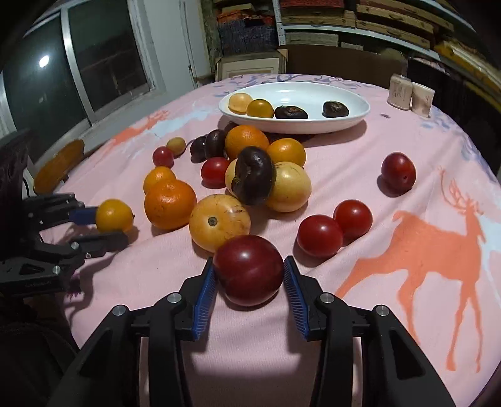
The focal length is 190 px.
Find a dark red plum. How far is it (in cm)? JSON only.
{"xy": [249, 270], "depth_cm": 9.3}
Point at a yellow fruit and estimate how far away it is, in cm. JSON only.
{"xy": [219, 223], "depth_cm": 12.3}
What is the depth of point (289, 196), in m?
0.14
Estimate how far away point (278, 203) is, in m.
0.14
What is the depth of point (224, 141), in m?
0.19
